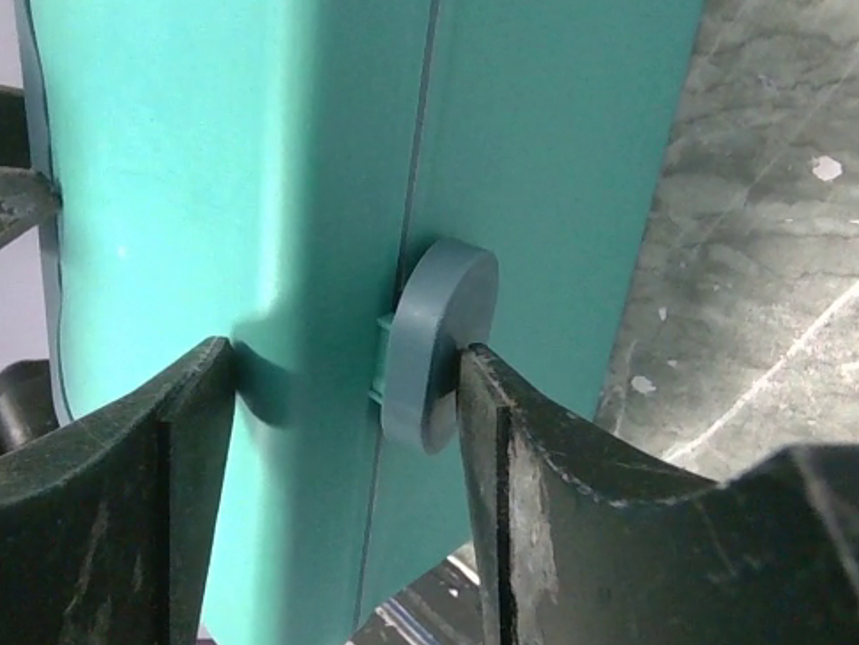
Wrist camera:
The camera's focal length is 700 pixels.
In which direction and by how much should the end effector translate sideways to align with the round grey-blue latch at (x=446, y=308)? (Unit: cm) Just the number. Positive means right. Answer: 1.7
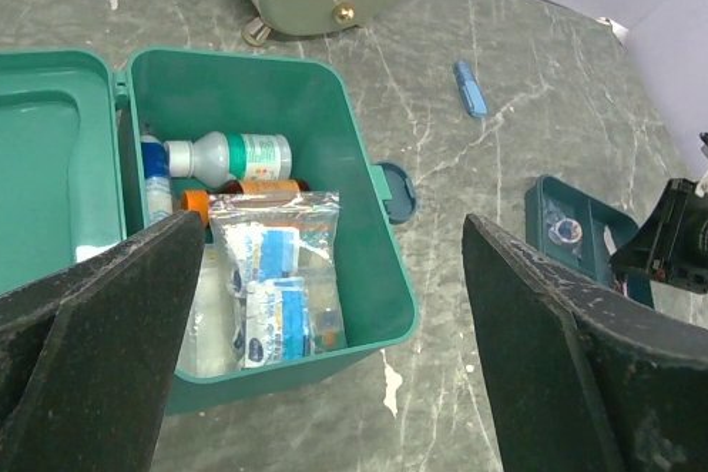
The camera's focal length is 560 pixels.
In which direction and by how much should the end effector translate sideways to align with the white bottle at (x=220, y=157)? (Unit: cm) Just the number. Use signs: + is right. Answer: -10.8
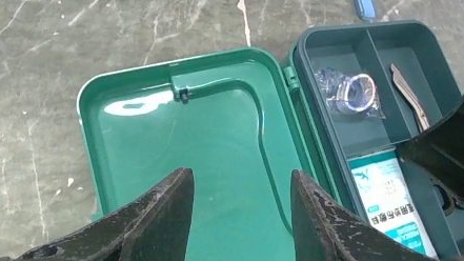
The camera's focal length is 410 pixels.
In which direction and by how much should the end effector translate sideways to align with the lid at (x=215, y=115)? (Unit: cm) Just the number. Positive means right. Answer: -3.7
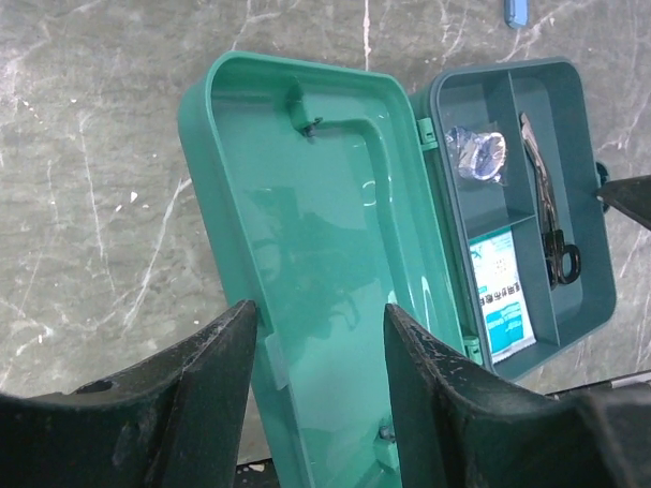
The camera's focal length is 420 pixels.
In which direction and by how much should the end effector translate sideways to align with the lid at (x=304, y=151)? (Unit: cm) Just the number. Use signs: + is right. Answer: -2.0
